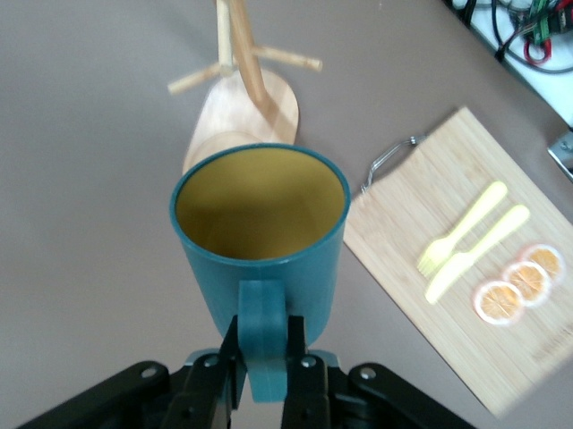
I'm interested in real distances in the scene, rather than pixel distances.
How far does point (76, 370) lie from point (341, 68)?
557mm

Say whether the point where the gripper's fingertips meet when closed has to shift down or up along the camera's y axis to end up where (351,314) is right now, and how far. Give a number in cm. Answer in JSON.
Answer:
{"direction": "down", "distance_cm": 6.7}

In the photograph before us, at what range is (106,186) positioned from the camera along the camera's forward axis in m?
0.483

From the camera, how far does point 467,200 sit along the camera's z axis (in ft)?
1.486

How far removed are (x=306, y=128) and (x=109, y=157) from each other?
10.99 inches

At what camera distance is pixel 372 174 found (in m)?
0.468

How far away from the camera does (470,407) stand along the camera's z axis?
0.456 m

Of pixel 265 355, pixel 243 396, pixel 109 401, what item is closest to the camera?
pixel 109 401

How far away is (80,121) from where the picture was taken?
488mm

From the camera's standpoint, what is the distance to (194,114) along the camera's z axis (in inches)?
19.07

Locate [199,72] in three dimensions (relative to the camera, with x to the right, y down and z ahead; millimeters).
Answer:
(-127, -205, 486)

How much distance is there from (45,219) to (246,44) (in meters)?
0.375

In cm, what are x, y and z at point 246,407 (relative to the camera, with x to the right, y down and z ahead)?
(-5.8, 25.6, 46.7)

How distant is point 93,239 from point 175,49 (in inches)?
11.52

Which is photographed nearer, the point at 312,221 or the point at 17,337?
the point at 312,221

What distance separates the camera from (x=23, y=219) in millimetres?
484

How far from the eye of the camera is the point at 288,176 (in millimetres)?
187

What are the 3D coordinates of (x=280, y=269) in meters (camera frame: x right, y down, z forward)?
(-0.003, 0.020, 0.135)

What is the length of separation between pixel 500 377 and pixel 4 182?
0.725 meters

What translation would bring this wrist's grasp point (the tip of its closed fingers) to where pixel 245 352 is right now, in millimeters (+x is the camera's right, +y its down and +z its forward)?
(-6, -12, -36)

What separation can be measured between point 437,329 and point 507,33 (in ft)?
1.376

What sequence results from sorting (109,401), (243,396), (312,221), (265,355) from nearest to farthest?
(109,401) < (265,355) < (312,221) < (243,396)

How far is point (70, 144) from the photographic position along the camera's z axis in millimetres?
487

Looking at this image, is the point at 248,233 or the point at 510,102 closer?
the point at 248,233

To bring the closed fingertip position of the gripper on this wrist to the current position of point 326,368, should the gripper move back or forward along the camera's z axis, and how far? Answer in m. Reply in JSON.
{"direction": "back", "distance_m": 0.048}

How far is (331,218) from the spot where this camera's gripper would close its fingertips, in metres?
0.071
